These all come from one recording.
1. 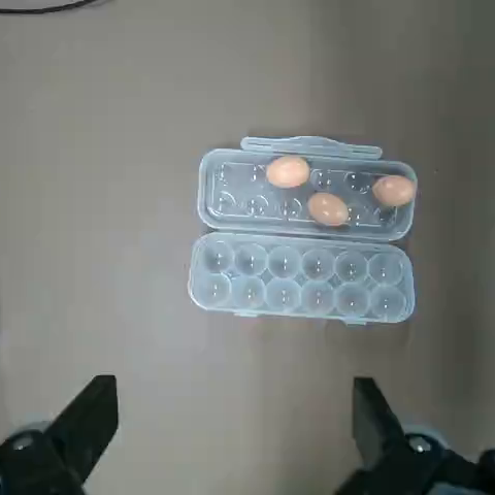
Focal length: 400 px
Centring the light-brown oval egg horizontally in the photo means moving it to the left.
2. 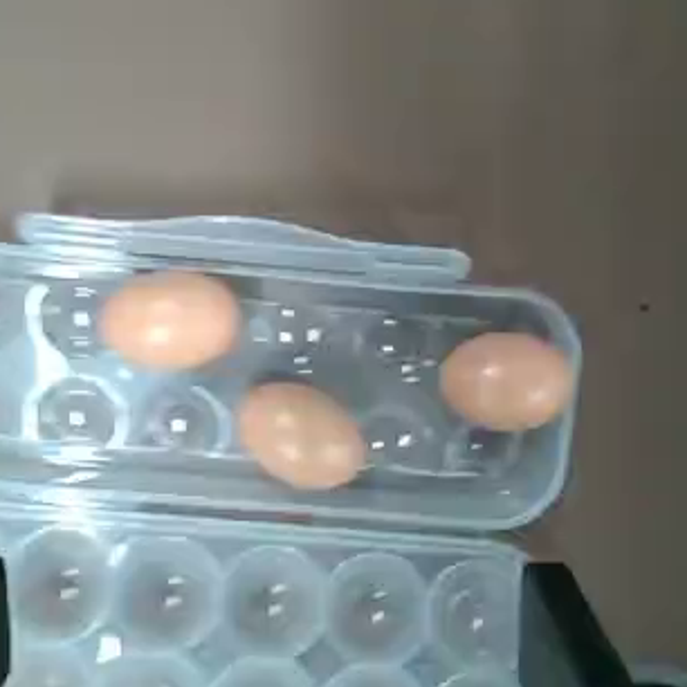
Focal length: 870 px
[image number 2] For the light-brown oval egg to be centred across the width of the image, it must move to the right.
